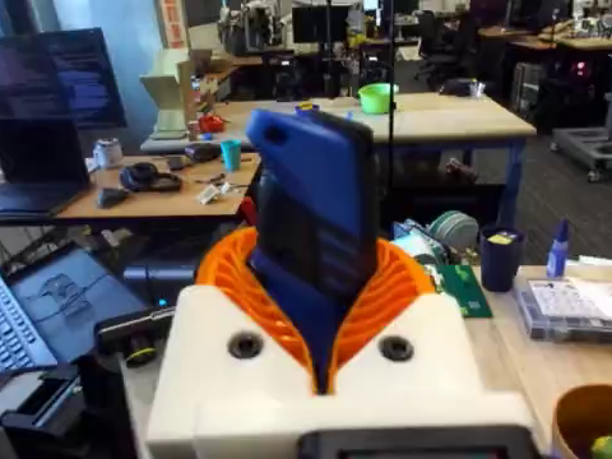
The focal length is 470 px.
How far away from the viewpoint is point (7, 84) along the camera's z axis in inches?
69.49

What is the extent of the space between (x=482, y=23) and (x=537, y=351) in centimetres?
600.2

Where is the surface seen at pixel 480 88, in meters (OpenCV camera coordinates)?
(1.093, -0.888, 2.916)

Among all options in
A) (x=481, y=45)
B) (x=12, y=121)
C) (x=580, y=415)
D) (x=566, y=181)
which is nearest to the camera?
(x=580, y=415)

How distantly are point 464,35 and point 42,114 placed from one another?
5.237 metres

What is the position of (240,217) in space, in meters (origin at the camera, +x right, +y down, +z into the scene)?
(-0.209, -0.039, 1.485)

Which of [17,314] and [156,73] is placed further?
[156,73]

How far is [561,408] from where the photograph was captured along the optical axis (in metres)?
0.496

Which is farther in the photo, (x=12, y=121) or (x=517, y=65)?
(x=517, y=65)

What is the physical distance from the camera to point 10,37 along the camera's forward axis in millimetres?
1692

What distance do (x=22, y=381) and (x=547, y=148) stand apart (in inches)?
185.12

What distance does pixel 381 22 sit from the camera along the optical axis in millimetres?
5140

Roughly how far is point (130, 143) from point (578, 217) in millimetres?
2857

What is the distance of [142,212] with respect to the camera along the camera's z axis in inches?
59.96

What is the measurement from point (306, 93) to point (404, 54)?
134.93 inches

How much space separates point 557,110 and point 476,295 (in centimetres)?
464.5

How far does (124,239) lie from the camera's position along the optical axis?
10.415 feet

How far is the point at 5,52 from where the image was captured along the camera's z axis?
171.5 cm

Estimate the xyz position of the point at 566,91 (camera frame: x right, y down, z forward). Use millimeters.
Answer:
(2577, -1371, 4578)

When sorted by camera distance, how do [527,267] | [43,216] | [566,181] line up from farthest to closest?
[566,181] > [43,216] > [527,267]

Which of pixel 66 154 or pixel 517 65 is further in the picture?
pixel 517 65

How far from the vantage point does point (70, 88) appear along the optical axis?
175.0 cm

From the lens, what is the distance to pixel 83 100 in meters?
1.765
